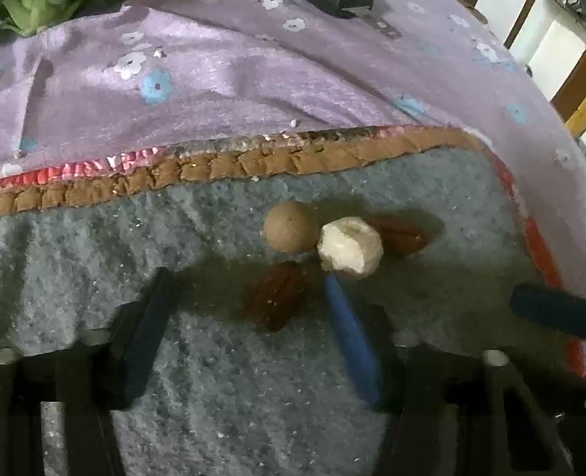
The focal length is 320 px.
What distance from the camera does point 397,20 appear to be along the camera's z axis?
250 mm

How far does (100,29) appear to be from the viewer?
18.0 centimetres

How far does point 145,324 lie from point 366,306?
6.7 cm

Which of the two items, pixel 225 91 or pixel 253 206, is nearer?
pixel 253 206

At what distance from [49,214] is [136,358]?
0.299 ft

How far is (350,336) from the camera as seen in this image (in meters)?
0.10

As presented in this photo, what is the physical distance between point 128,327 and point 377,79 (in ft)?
0.69

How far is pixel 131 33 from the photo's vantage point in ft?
0.61

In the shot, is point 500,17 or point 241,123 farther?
point 500,17

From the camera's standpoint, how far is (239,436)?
0.342 ft

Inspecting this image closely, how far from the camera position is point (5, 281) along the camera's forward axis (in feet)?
0.33

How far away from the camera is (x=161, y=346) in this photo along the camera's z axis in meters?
0.11

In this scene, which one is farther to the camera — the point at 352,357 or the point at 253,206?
the point at 253,206

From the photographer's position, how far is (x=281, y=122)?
161 mm

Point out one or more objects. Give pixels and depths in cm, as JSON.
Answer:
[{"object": "dark red date", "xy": [277, 295], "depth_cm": 11.9}, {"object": "white chunk", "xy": [351, 248], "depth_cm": 11.9}, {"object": "round tan fruit", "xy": [289, 226], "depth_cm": 12.1}, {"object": "grey mat", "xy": [43, 277], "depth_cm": 10.9}]

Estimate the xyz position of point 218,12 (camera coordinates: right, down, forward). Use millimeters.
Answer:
(-57, -185, 215)

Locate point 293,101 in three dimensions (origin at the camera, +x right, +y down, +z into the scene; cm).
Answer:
(0.2, -7.6, 17.1)

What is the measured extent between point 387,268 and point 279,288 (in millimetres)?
51
